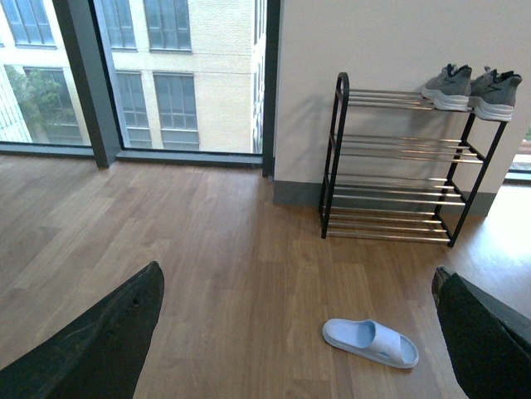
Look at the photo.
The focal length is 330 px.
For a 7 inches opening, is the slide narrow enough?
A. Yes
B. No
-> A
